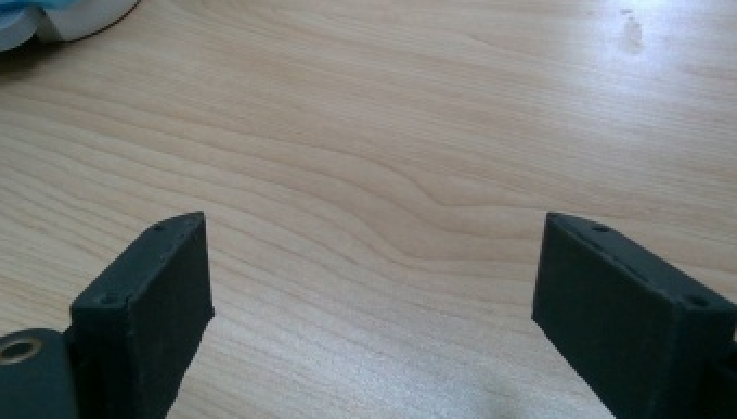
From the camera, the point at x=317, y=5 is more distant than the point at x=679, y=148 by 0.090 meters.
Of the two, the point at x=649, y=16 and the point at x=575, y=281, the one nearest the camera is the point at x=575, y=281.
The depth at the point at x=211, y=5 is 0.285 meters.
The Euclidean distance from the point at x=686, y=113 to the point at x=575, y=281 measures 0.145 meters.
The point at x=315, y=348 lies at roughly 0.141 meters from the camera.
Measured from the camera, the point at x=686, y=113 is 0.196 meters away.
